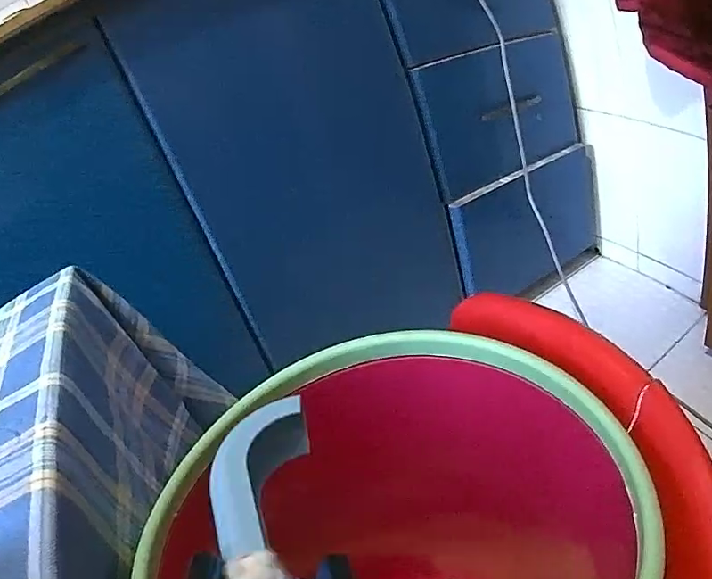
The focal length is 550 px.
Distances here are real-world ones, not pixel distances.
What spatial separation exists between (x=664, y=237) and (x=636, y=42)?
1.288ft

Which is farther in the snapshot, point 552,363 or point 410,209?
point 410,209

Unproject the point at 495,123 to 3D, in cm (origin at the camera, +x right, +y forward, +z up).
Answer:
(24.5, 90.4, 29.6)

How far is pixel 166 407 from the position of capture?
42.6 centimetres

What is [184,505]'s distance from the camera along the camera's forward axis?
25.5 centimetres

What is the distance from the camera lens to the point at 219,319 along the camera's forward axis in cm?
75.9

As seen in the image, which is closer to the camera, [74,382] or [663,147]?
[74,382]

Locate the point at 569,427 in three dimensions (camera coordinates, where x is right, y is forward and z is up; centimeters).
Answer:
(11.2, 26.2, -6.5)

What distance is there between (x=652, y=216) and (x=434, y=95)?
0.518 metres

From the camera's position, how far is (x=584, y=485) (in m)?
0.257

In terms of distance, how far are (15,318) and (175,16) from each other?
42.8 cm

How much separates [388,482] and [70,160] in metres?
0.516

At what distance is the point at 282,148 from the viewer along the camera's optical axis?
2.377 ft

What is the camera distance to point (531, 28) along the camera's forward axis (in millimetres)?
878

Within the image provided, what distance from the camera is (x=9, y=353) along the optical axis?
0.322 metres

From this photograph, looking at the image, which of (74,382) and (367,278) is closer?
(74,382)

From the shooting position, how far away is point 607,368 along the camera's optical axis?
257 mm
